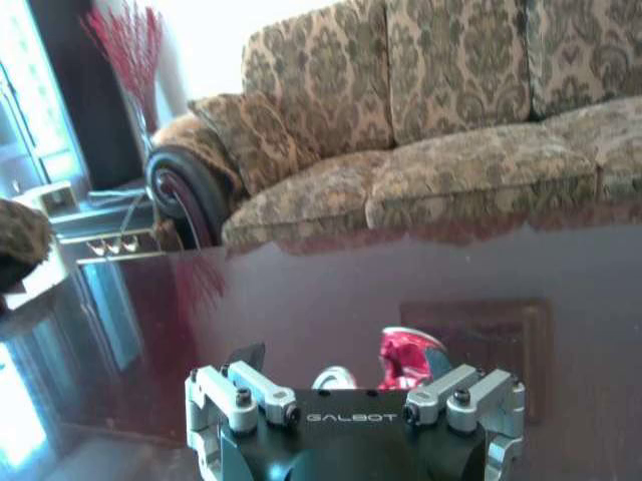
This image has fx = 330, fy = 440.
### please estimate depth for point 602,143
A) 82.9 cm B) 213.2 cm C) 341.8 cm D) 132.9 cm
A)

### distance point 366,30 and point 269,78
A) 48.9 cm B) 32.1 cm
A)

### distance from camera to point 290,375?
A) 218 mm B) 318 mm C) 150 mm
B)

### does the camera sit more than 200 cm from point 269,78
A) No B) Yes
A)

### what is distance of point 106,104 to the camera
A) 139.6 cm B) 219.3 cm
B)

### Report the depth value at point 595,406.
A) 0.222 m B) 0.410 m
A)

